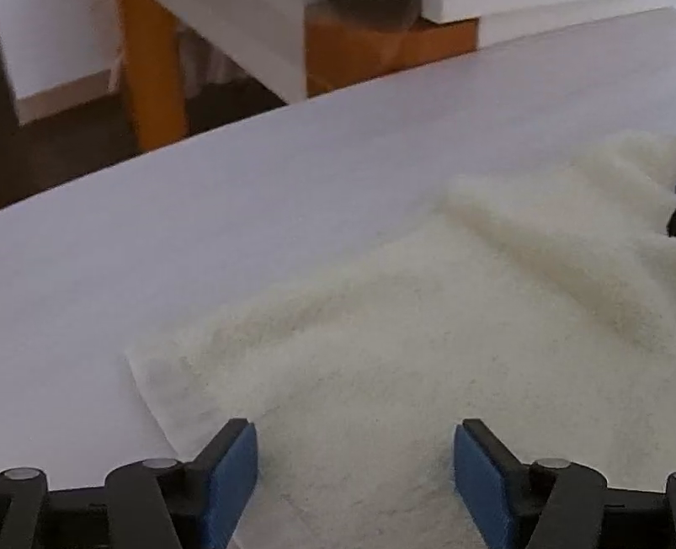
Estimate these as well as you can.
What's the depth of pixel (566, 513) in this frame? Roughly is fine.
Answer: 9 cm
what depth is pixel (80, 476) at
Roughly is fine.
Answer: 16 cm
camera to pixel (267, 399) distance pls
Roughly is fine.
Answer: 18 cm
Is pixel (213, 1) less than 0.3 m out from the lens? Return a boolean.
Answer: false
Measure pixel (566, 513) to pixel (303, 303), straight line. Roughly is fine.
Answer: 14 cm
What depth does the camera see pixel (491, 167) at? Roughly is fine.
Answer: 28 cm
